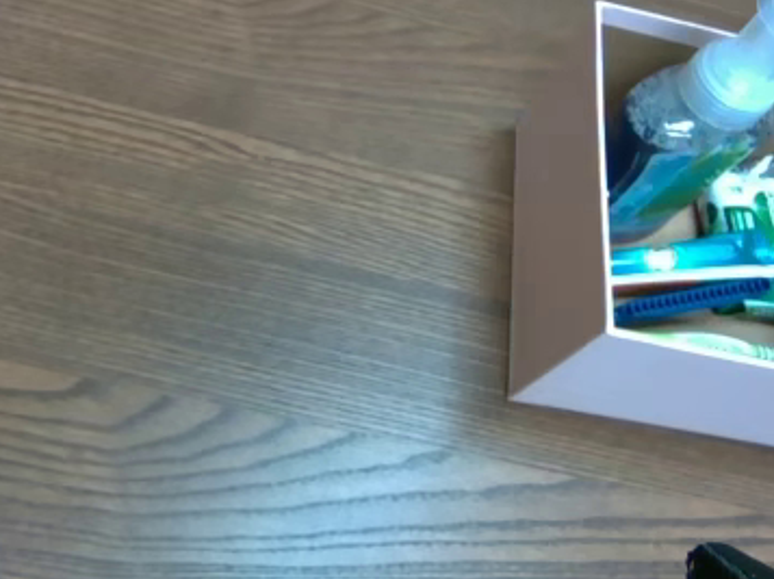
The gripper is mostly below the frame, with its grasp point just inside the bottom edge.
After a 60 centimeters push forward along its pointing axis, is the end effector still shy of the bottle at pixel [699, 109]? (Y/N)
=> N
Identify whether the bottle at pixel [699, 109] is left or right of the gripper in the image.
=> Right
